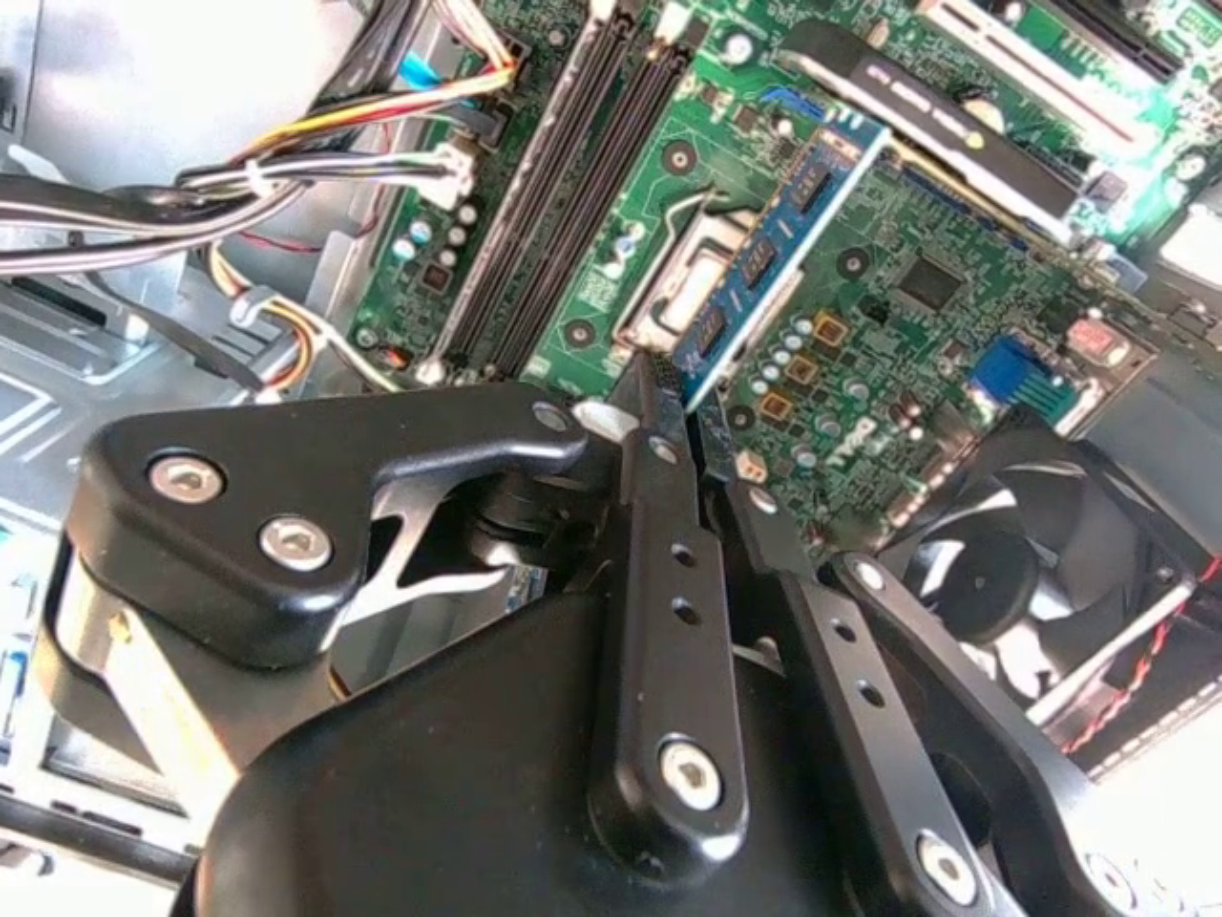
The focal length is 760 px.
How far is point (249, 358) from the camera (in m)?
0.262
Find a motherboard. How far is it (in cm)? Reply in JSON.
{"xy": [919, 287], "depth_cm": 28.3}
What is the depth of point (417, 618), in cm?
35.0
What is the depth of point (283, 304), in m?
0.283
